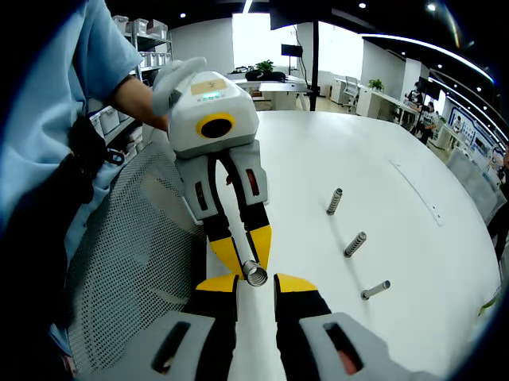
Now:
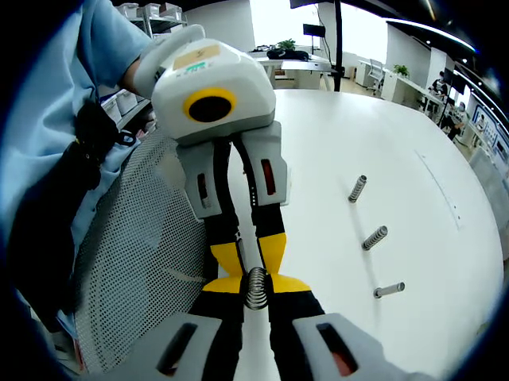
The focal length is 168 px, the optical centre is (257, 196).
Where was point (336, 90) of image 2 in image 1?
[312, 109]
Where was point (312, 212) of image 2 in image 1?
[293, 226]
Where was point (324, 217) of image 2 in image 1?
[304, 230]
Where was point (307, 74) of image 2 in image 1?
[284, 95]
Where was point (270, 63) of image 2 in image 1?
[248, 84]
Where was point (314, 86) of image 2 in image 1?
[290, 107]
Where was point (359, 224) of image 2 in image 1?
[339, 234]
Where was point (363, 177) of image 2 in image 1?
[339, 190]
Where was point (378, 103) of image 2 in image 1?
[354, 119]
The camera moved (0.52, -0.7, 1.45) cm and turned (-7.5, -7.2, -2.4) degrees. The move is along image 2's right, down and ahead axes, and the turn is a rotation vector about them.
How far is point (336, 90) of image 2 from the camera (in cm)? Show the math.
In image 1: (312, 109)
Lens distortion: too large to triangulate
Depth by eye ≈ 76.2 cm
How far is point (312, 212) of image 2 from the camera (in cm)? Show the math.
In image 1: (293, 226)
Lens distortion: small
With the camera's turn undone = (293, 226) rotated by (7.5, 7.2, 2.4) degrees = (314, 206)
Parallax in y = 206 - 212 = -6 px, too small to triangulate
Depth by eye ≈ 26.1 cm
